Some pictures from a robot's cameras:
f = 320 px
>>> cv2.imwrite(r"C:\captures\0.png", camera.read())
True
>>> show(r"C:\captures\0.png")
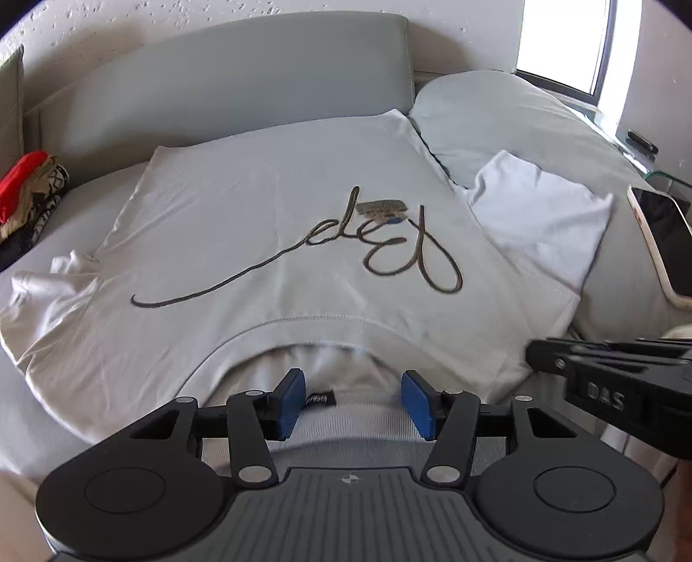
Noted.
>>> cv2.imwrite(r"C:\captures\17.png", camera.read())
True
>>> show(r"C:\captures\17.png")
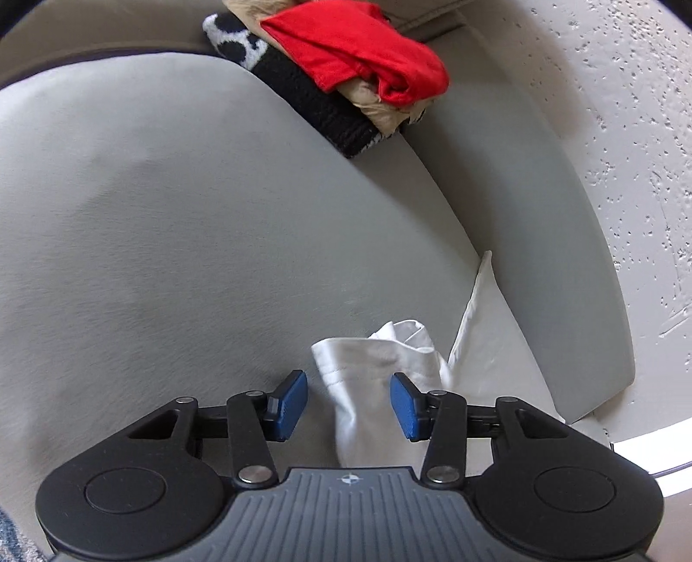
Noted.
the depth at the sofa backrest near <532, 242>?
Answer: 52.0 cm
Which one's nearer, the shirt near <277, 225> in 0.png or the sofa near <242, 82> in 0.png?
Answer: the shirt
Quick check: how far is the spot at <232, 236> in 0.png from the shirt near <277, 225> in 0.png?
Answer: 4.4 cm
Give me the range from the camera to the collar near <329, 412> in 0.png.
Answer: 15.6 cm
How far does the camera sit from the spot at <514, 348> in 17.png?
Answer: 49.6 cm
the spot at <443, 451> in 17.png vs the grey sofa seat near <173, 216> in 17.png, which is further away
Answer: the grey sofa seat near <173, 216> in 17.png
